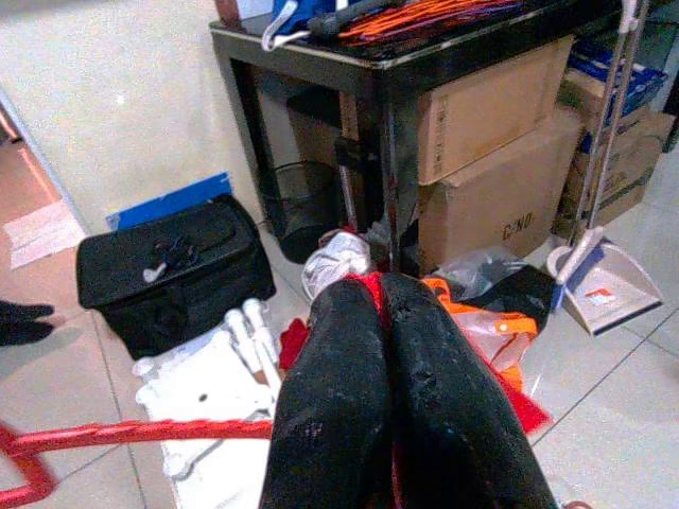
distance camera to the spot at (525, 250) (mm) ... 1169
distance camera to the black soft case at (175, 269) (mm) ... 1067
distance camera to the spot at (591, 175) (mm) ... 1020
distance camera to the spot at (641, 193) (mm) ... 1288
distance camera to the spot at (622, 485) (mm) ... 761
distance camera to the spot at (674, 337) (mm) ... 954
